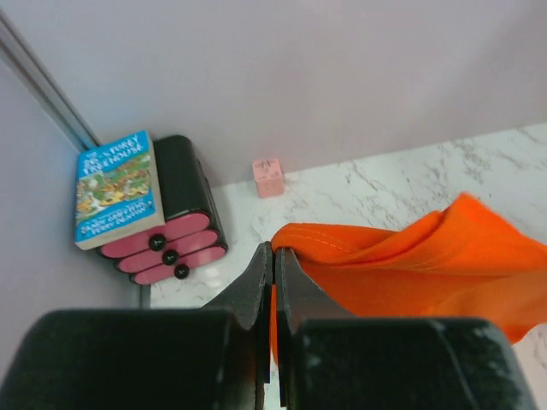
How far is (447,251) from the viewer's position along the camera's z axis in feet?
0.595

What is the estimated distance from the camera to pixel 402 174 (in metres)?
0.764

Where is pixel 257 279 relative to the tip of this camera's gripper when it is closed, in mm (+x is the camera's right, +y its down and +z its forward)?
(-4, 3, -50)

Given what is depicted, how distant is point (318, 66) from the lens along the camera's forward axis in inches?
22.92

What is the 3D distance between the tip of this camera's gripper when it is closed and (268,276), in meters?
0.046

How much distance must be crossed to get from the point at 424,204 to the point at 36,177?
701 mm

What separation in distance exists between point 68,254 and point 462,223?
1.765ft

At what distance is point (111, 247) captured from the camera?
0.535m

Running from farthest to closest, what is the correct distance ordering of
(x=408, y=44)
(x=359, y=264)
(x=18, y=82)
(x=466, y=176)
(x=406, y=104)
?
(x=466, y=176), (x=406, y=104), (x=408, y=44), (x=18, y=82), (x=359, y=264)

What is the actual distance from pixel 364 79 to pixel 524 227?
17.11 inches

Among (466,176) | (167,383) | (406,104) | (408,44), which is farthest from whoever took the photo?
(466,176)

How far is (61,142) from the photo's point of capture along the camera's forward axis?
1.816 feet

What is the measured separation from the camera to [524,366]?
0.526m

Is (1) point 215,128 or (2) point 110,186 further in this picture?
(1) point 215,128

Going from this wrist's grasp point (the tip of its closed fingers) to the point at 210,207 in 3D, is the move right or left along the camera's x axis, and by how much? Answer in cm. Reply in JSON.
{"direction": "left", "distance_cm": 11.7}

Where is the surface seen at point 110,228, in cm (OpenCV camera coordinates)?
(-25.1, 3.3, 49.9)

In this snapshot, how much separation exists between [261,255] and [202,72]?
50.8 cm

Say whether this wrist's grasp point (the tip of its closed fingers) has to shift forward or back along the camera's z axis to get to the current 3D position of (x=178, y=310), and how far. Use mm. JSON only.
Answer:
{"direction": "back", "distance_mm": 115}

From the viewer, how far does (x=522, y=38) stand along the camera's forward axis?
0.609 meters

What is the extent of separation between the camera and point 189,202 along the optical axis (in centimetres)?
55.2

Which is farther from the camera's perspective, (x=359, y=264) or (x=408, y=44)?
(x=408, y=44)

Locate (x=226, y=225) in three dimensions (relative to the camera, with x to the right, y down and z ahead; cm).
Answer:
(-11.3, 4.3, 73.3)

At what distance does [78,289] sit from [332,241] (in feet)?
1.630

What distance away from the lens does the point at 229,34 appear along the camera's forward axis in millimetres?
511

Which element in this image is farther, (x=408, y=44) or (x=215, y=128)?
(x=215, y=128)

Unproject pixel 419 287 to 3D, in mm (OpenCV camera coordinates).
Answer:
(80, 46, 190)

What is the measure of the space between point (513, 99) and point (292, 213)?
0.548 metres
